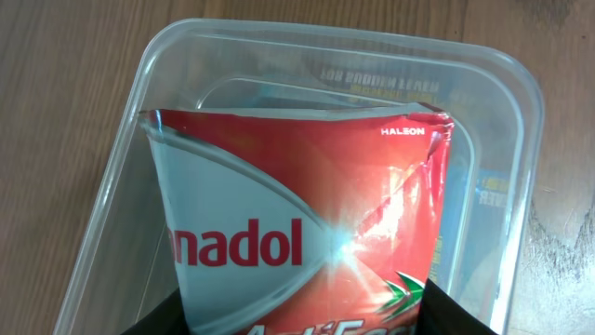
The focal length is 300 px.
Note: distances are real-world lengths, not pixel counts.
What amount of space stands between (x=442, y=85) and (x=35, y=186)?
0.32 meters

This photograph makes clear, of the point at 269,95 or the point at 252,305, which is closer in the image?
the point at 252,305

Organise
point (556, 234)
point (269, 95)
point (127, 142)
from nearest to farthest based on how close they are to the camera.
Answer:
point (556, 234) < point (269, 95) < point (127, 142)

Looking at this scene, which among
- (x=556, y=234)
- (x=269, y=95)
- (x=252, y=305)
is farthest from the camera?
(x=269, y=95)

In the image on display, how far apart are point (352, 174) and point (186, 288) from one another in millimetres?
41

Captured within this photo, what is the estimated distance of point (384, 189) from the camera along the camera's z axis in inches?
2.43

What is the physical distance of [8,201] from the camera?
0.25 metres

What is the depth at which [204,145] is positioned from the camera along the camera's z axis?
0.195 ft

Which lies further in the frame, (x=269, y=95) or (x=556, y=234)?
(x=269, y=95)

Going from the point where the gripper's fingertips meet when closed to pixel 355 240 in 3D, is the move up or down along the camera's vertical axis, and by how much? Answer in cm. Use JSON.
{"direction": "up", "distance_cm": 1.9}

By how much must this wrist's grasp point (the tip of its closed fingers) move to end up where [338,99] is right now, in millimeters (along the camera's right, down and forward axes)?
(25, -78, 99)

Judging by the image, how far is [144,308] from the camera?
0.21 m

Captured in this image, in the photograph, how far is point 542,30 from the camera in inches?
6.73

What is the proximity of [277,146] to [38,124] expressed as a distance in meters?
0.30

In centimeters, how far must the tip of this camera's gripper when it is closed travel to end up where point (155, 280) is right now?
15.8

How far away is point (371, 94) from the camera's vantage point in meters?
0.19

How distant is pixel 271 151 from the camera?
6.0 cm

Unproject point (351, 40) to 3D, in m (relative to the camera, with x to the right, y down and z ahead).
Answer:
(0.033, -0.084, 0.197)

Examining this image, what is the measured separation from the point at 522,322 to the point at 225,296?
6.56 inches

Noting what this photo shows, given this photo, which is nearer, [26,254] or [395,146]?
[395,146]

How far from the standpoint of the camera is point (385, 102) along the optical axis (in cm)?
18.6

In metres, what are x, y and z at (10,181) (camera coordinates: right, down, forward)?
(-0.250, 0.012, 0.257)

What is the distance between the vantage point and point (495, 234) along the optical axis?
0.16 metres

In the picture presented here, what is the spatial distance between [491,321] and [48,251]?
12.18 inches

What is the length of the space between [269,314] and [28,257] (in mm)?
281

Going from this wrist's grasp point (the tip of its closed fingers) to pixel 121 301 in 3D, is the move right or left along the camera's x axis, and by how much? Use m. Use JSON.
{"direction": "left", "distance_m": 0.127}

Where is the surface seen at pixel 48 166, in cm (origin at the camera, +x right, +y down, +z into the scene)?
(-21.1, -0.2, 25.0)
